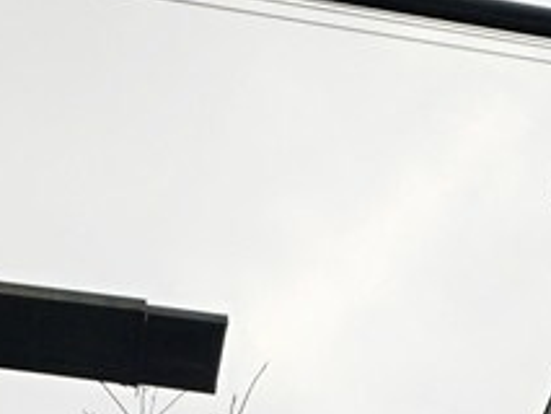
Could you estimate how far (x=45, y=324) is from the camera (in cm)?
495

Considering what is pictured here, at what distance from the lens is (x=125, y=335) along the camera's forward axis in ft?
16.2

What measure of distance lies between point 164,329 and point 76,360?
0.36 metres

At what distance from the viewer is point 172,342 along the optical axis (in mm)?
4960

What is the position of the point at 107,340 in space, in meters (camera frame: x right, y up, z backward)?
(-0.60, -0.47, -4.97)

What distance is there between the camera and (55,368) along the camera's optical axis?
200 inches

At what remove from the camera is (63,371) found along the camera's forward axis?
16.6 ft

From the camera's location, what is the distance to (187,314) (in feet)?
16.1

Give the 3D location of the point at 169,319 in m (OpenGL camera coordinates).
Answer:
(-0.37, -0.40, -4.91)

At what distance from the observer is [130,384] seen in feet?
16.7

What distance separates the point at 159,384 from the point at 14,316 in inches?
22.5

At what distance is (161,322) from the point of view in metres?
4.91

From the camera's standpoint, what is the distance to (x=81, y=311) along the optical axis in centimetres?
488

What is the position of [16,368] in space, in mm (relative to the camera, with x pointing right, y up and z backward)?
(-936, -587, -5091)
